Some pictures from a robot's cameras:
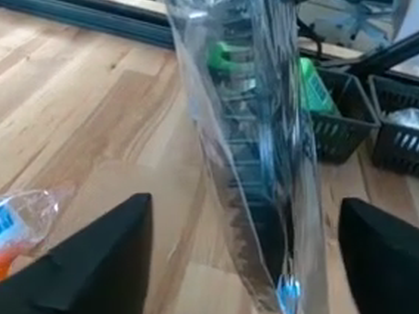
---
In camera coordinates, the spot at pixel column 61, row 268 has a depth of 0.070 m.
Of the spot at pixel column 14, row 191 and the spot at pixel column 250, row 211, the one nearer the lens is the spot at pixel column 250, row 211.
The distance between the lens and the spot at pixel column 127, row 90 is 0.486 m.
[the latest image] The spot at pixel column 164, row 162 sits 0.392 m from the camera.
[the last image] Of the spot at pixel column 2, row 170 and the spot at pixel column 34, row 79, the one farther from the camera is the spot at pixel column 34, row 79.
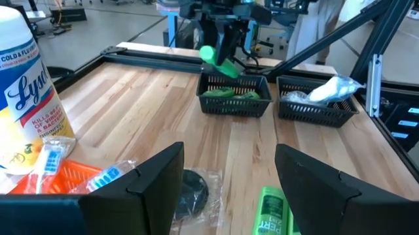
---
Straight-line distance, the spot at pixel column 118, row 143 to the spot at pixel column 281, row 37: 3.693 m.
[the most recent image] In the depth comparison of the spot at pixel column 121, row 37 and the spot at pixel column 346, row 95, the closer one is the spot at pixel column 346, row 95.
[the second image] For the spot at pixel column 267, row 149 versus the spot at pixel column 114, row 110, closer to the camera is the spot at pixel column 267, row 149.
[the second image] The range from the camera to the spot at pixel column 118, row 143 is 0.380 m.
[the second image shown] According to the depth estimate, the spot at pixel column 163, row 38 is 3.151 m from the camera.
